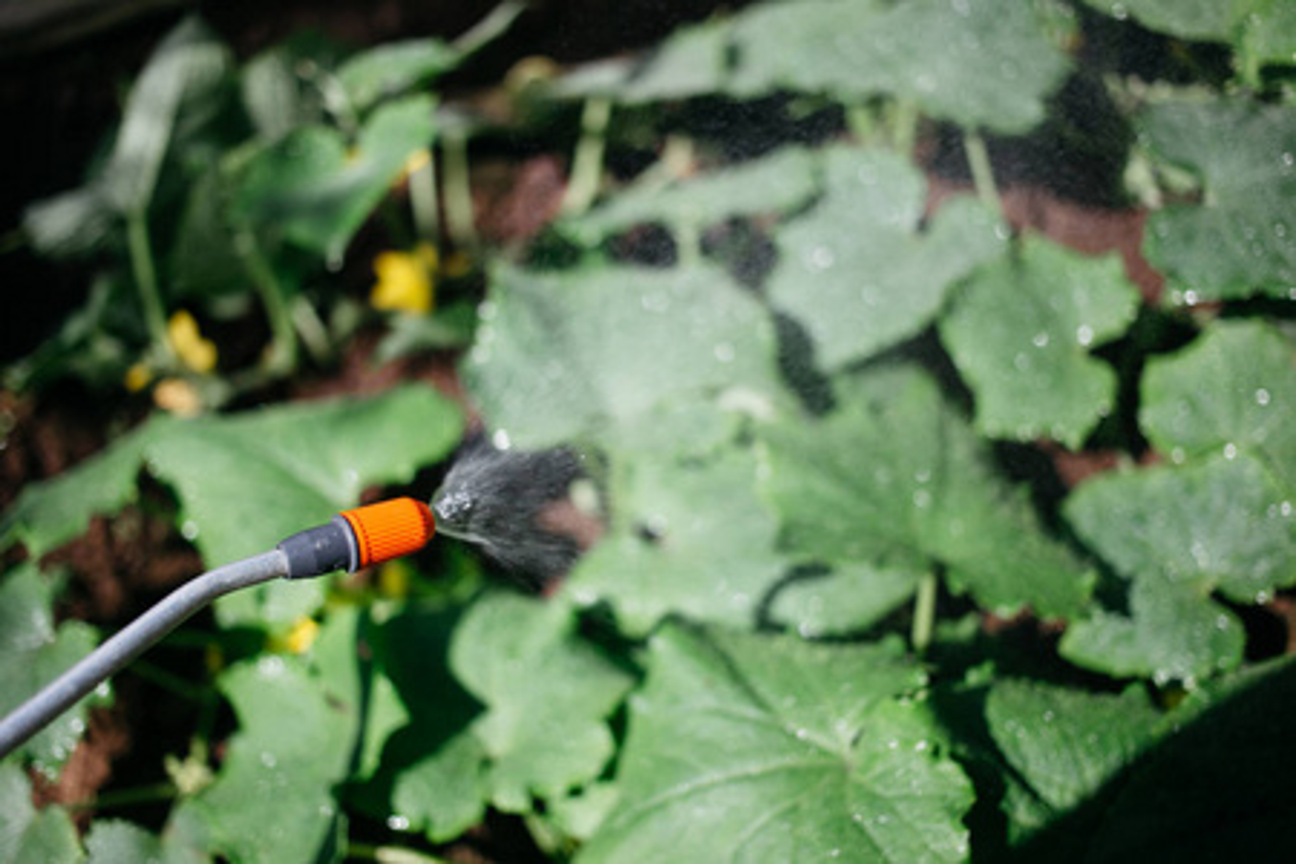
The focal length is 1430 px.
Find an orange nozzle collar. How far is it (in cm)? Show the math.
Pixel: (390, 531)
Edges: (355, 540), (433, 519)
Apparent size = √((433 − 355)² + (540 − 519)²) = 81 px
Real size ≈ 3.4 cm
Distance = focal length × real size / apparent size = 1430 × 3.4 / 81 = 60.0 cm
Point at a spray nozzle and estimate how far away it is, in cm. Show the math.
Pixel: (361, 540)
Edges: (286, 557), (433, 519)
Apparent size = √((433 − 286)² + (557 − 519)²) = 152 px
Real size ≈ 6.3 cm
Distance = focal length × real size / apparent size = 1430 × 6.3 / 152 = 59.3 cm
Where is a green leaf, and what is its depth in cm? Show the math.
Pixel: (914, 499)
Edges: (779, 424), (1087, 594)
Apparent size = √((1087 − 779)² + (594 − 424)²) = 352 px
Real size ≈ 20.2 cm
Distance = focal length × real size / apparent size = 1430 × 20.2 / 352 = 82.1 cm
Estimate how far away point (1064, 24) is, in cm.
88.6
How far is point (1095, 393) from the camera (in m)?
0.833
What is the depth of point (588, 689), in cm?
78.7
